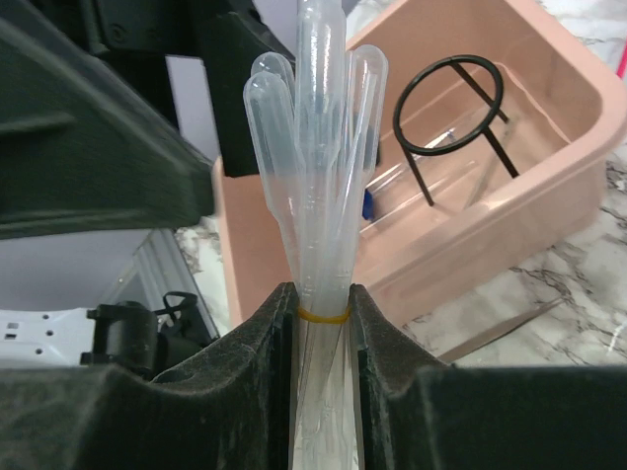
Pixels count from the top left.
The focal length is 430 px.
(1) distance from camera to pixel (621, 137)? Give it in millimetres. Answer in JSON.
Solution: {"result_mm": 204}
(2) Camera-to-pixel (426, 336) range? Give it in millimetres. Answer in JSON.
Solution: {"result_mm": 379}
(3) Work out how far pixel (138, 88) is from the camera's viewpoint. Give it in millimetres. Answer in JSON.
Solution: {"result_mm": 174}
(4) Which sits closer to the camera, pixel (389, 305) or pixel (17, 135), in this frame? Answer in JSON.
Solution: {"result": "pixel (17, 135)"}
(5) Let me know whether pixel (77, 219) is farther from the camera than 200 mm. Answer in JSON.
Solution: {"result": false}
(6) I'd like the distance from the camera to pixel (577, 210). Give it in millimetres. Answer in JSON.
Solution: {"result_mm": 281}
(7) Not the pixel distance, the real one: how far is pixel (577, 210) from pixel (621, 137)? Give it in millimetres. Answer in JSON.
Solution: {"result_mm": 87}
